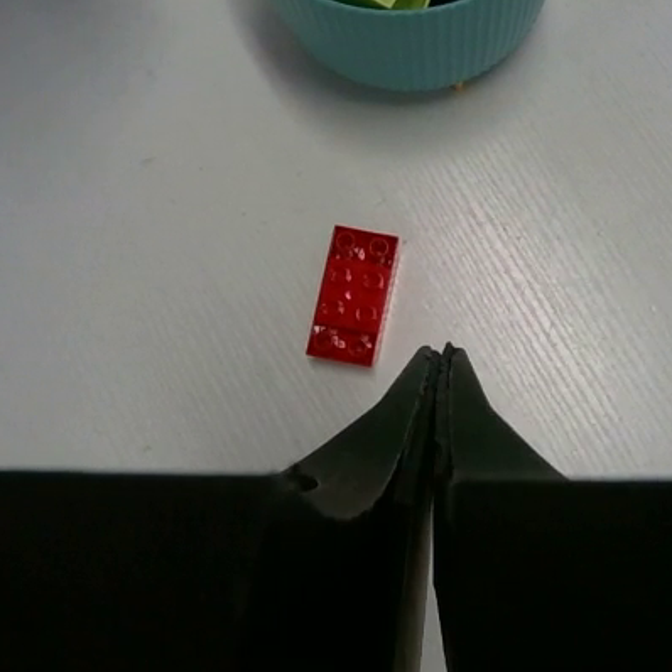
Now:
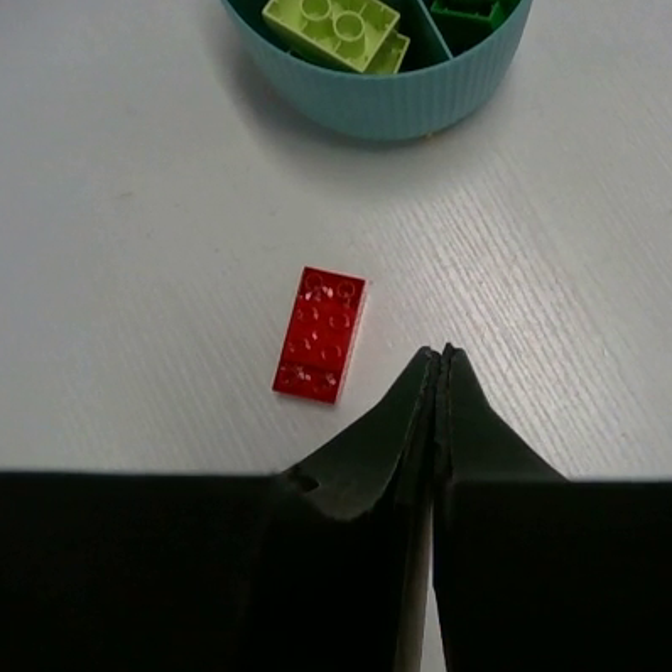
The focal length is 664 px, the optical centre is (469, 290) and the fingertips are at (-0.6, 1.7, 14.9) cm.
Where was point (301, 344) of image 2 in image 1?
[335, 306]
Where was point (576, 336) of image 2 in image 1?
[621, 291]
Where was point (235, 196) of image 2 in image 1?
[260, 157]
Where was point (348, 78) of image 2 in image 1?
[375, 15]
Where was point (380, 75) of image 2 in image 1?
[409, 10]
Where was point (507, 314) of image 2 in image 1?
[548, 271]
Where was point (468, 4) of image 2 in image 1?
out of view
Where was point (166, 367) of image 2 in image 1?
[195, 335]
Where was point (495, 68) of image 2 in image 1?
[528, 6]
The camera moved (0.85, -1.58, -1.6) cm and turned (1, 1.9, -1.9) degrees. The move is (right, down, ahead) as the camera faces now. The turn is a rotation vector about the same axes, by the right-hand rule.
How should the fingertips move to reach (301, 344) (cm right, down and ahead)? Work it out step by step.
Same point in image 1: (335, 306)
Lens distortion: small
Corrected for the turn = (335, 306) rotated by (-1, -1.9, 1.9) degrees = (311, 313)
Parallax in y = 313 - 344 = -31 px
Pixels from centre = 313 - 290 = 23 px
Depth = (focal length * move down - pixels from centre * move ahead) / parallax = (664 * (-1.58) - 23 * (-1.6)) / (-31) = (-1049.12 - (-36.8)) / (-31) = -1012.32 / (-31) = 32.7 cm
Right of the camera = (x - centre x) * depth / focal length = (301 - 469) * 32.7 / 664 = -8.3 cm
Down from the camera = (y - centre y) * depth / focal length = (344 - 290) * 32.7 / 664 = 2.7 cm
Offset = (right, down, depth) - fingertips = (-8.3, 2.7, 32.7) - (-0.6, 1.7, 14.9) = (-7.7, 1.0, 17.8) cm
Is that point where the fingertips would close? no
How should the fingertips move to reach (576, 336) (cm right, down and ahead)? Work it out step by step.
Same point in image 1: (621, 291)
Lens distortion: small
Corrected for the turn = (621, 291) rotated by (-1, -1.9, 1.9) degrees = (598, 307)
Parallax in y = 307 - 336 = -29 px
Pixels from centre = 307 - 290 = 17 px
Depth = (focal length * move down - pixels from centre * move ahead) / parallax = (664 * (-1.58) - 17 * (-1.6)) / (-29) = (-1049.12 - (-27.2)) / (-29) = -1021.92 / (-29) = 35.2 cm
Right of the camera = (x - centre x) * depth / focal length = (576 - 469) * 35.2 / 664 = 5.7 cm
Down from the camera = (y - centre y) * depth / focal length = (336 - 290) * 35.2 / 664 = 2.4 cm
Offset = (right, down, depth) - fingertips = (5.7, 2.4, 35.2) - (-0.6, 1.7, 14.9) = (6.3, 0.7, 20.3) cm
Is that point where the fingertips would close? no
